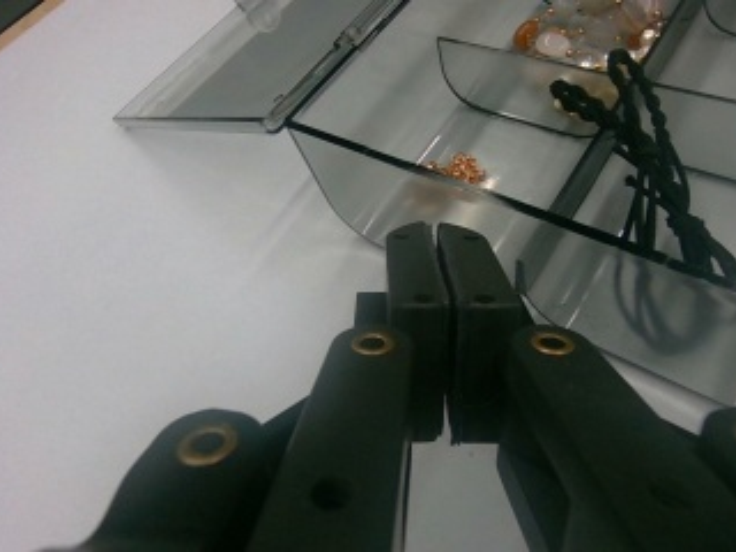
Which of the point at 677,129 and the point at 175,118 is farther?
the point at 175,118

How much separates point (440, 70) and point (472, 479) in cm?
12.2

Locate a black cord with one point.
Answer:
(656, 187)

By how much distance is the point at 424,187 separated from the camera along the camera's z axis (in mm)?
100

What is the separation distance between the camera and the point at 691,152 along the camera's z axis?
13.0 cm

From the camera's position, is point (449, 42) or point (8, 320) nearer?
point (449, 42)

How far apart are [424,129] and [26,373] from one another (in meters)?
0.148

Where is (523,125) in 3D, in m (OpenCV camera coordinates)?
(0.050, -0.048, 0.156)

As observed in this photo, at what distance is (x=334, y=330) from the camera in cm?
13.9

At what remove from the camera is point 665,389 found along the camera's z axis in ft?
0.354

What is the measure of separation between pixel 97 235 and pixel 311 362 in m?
0.104

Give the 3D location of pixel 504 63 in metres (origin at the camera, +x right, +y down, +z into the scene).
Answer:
(0.040, -0.062, 0.142)

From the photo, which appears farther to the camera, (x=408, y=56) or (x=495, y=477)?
(x=408, y=56)

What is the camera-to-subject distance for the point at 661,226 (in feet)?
0.410

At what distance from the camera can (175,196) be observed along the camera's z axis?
0.186 meters

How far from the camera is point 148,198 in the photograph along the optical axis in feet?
0.623

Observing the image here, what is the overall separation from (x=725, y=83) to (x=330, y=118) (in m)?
0.120

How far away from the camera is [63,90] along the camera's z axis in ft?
0.811
